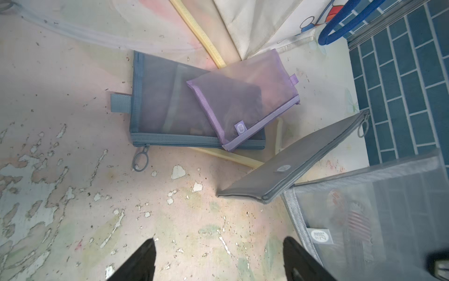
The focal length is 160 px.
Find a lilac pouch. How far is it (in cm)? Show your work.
Pixel: (244, 94)
Edges: (232, 64), (266, 124)
Size in the image = sqrt((266 - 232)**2 + (124 - 64)**2) = 69 px
Physical size ~ 12.4 cm
Distance = focal length * physical size / size in the image = 160 * 12.4 / 69 = 28.8 cm
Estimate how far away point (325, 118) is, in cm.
43.8
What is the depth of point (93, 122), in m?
0.19
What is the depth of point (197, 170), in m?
0.24
